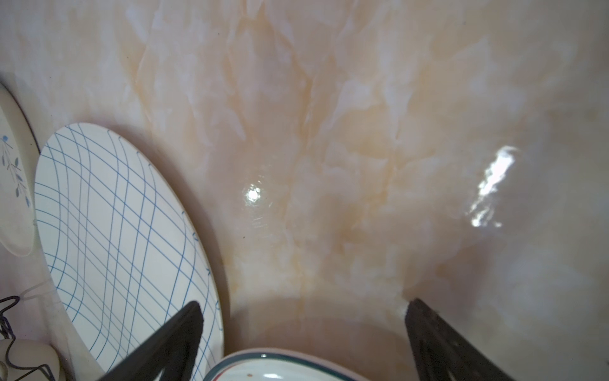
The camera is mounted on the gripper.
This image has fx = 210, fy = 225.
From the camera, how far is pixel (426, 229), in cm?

9.3 cm

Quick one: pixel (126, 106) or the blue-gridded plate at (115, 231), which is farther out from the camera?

the blue-gridded plate at (115, 231)

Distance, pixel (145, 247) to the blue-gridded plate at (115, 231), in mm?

40 mm

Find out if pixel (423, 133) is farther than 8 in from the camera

no

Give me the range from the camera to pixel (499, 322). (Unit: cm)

8.9 cm

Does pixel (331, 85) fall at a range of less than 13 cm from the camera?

yes

